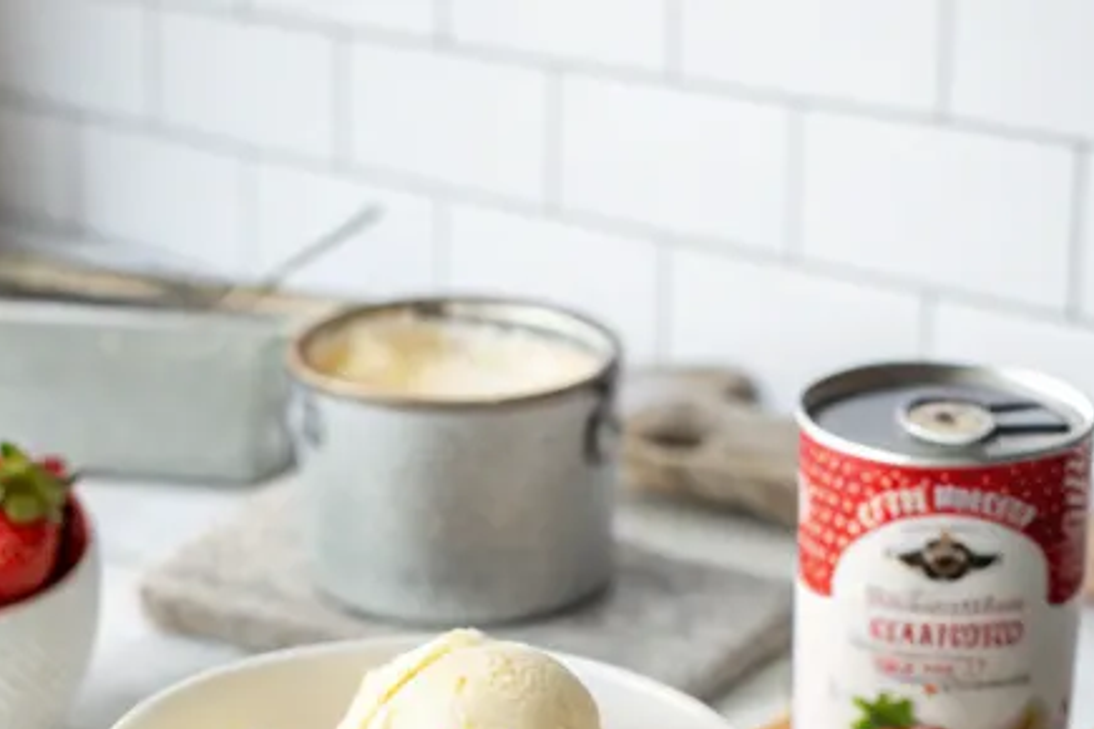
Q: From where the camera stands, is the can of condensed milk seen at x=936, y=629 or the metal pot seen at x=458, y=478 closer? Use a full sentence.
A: Measured from the camera, the closer of the can of condensed milk seen at x=936, y=629 and the metal pot seen at x=458, y=478 is the can of condensed milk.
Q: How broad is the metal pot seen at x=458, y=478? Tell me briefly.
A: The metal pot seen at x=458, y=478 measures 8.9 cm across.
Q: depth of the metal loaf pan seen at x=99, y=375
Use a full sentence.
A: In this image, the depth of the metal loaf pan seen at x=99, y=375 is roughly 123.7 cm.
